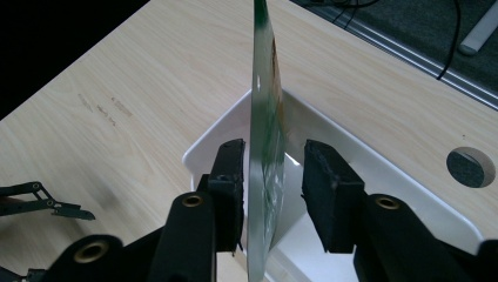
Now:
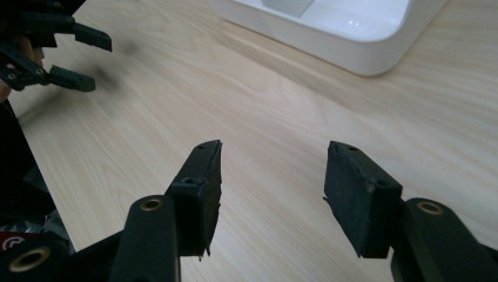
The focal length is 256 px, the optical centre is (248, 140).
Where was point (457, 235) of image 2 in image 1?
on the gripper
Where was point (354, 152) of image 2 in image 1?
on the gripper
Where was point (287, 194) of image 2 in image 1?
out of view
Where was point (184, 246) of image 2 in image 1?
on the gripper
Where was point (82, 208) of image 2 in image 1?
out of view
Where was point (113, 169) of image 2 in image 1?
out of view
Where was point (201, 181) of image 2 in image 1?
on the gripper
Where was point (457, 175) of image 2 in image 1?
out of view
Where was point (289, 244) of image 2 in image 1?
out of view
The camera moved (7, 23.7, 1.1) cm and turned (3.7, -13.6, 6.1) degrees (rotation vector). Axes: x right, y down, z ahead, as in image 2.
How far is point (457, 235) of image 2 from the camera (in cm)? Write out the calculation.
In image 1: it moves with the camera, so can't triangulate
Depth by eye: about 5.6 cm
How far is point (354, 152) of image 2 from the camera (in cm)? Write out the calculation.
In image 1: it moves with the camera, so can't triangulate
Depth by eye: about 8.9 cm
